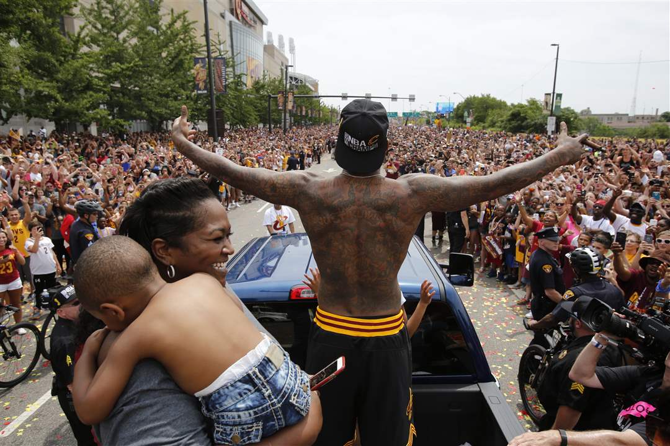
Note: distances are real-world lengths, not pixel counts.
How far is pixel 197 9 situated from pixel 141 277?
65.5 metres

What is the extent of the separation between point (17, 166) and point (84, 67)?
1230 centimetres

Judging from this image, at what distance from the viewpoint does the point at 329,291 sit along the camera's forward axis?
2.36m

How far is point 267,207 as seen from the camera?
17859 millimetres

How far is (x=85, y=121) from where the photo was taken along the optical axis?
841 inches

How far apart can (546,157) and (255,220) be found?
1342cm

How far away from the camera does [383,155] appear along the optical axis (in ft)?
7.30

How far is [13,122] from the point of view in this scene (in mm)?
24312

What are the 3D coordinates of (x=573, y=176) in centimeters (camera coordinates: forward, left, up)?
(1273, -656, 127)

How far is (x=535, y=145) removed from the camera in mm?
28547

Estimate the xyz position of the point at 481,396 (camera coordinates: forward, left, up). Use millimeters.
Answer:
(2730, -865, -1026)

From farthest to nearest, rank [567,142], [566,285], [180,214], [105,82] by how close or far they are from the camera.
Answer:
[105,82] → [566,285] → [567,142] → [180,214]

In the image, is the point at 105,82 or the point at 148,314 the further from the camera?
the point at 105,82

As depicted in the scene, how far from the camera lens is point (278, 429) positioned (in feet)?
4.35

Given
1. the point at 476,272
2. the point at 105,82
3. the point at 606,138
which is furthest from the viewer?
the point at 606,138

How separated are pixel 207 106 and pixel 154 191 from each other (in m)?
33.0

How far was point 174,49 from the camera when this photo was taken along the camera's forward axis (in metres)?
30.1

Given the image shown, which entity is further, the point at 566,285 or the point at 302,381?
the point at 566,285

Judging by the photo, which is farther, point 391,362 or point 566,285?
point 566,285

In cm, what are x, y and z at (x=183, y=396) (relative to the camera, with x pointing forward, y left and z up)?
(124, 41, -47)

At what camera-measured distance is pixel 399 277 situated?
2.99 meters

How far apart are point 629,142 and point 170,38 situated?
29.2m

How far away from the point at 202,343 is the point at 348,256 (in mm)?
1158
